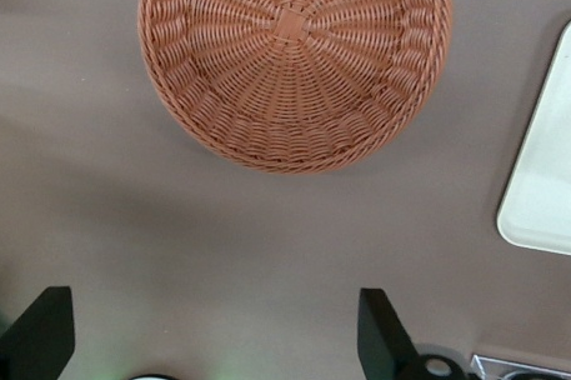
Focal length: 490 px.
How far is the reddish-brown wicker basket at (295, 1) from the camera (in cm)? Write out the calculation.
Physical size ≈ 28.8 cm
Edges: (139, 13), (450, 13)
Size in pixels = 450 - 139 = 311 px
Distance = focal length × physical size / size in pixels = 490 × 28.8 / 311 = 45.4 cm
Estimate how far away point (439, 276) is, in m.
0.585
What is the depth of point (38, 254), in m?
0.647
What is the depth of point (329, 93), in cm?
51.3
